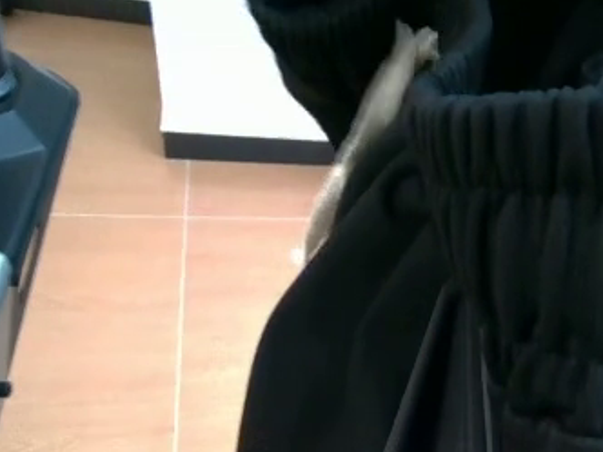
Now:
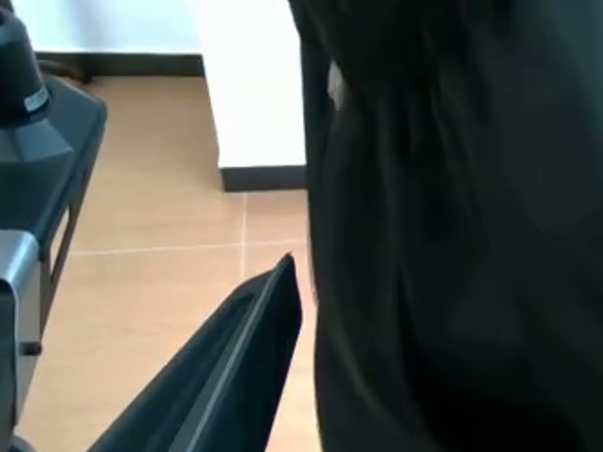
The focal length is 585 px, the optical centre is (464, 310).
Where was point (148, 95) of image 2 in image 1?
[79, 38]
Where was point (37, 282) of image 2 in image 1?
[7, 309]
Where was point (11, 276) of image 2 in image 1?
out of view
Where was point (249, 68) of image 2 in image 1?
[206, 28]
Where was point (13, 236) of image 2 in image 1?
out of view
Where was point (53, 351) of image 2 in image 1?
out of view
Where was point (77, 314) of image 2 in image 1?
out of view
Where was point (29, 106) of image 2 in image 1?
out of view
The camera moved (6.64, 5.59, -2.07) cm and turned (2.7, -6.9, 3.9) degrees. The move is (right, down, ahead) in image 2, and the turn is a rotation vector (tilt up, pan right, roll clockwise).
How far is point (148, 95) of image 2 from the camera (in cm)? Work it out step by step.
In image 1: (79, 38)
Lens distortion: small
Corrected for the turn = (79, 38) rotated by (-2.7, 6.9, -3.9) degrees = (164, 110)
Shift in x = 164 − 148 = 16 px
Pixels from centre = 164 − 464 = -300 px
Depth = (focal length × move right − pixels from centre × move ahead) / shift = (585 × 6.64 − (-300) × (-2.07)) / 16 = (3884.4 − 621) / 16 = 3263.4 / 16 = 204.0 cm
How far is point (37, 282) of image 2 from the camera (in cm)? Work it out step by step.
In image 1: (7, 309)
Lens distortion: too large to triangulate
Depth by eye ≈ 41.5 cm
